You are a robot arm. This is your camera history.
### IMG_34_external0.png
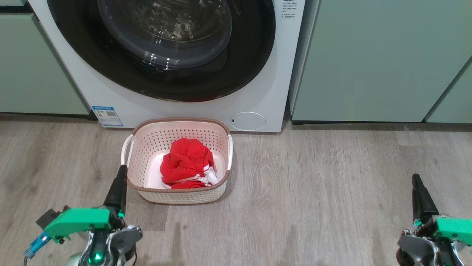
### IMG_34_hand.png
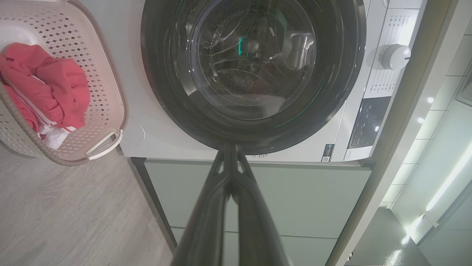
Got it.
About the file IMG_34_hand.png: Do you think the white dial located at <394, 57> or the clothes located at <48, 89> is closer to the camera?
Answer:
the clothes
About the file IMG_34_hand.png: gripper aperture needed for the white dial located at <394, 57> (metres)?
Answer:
0.061 meters
